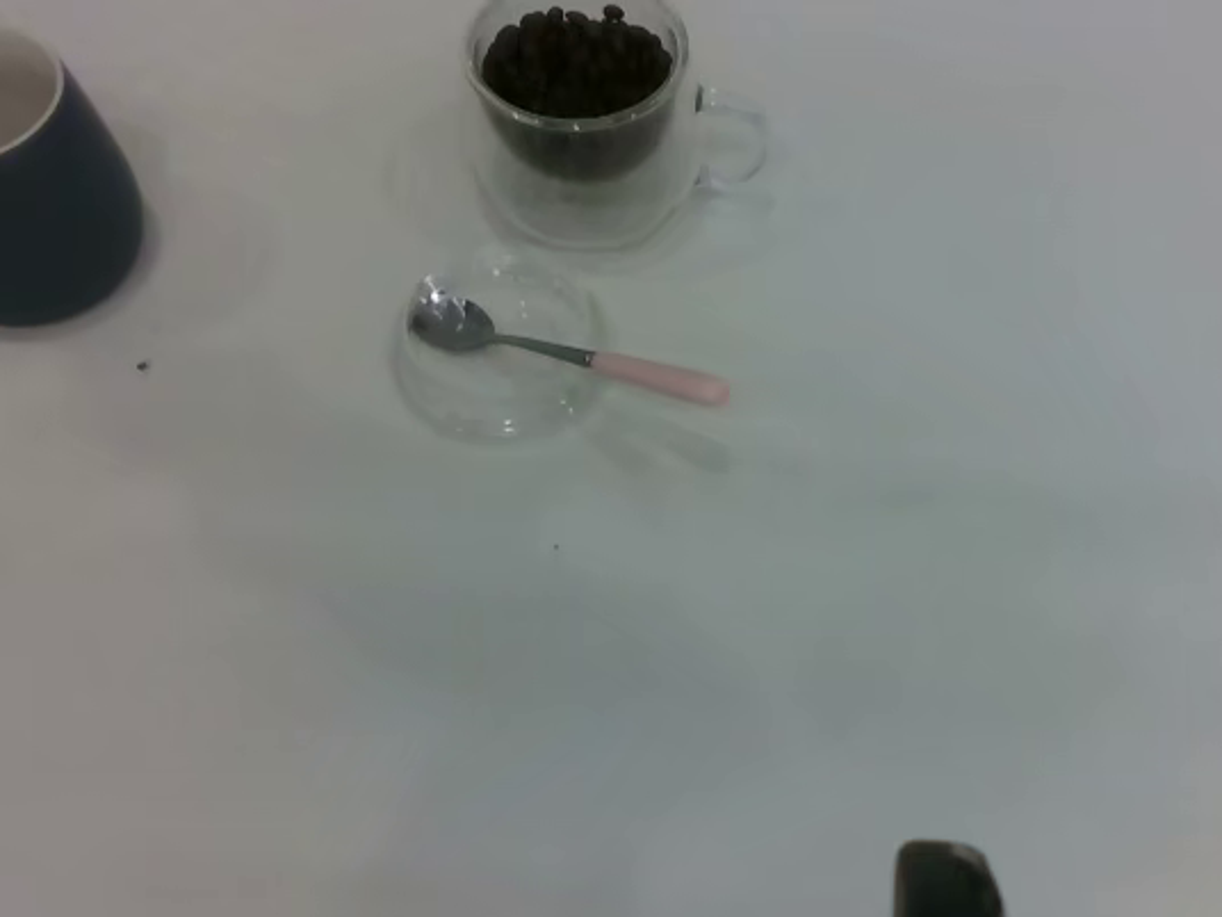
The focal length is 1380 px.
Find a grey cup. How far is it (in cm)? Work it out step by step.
Pixel: (58, 192)
Opposite edges: (72, 78), (72, 318)
Span in pixels = 318 − 78 = 240 px
Physical span ≈ 9.4 cm
Depth = focal length × physical span / span in pixels = 1380 × 9.4 / 240 = 54.0 cm
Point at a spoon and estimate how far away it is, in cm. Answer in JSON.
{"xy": [566, 347], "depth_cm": 56.5}
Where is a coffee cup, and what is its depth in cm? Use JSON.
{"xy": [582, 117], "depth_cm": 54.7}
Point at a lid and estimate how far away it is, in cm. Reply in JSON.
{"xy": [498, 352], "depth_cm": 56.3}
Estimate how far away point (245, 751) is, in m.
0.478
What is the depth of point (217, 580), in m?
0.509
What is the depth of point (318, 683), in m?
0.491
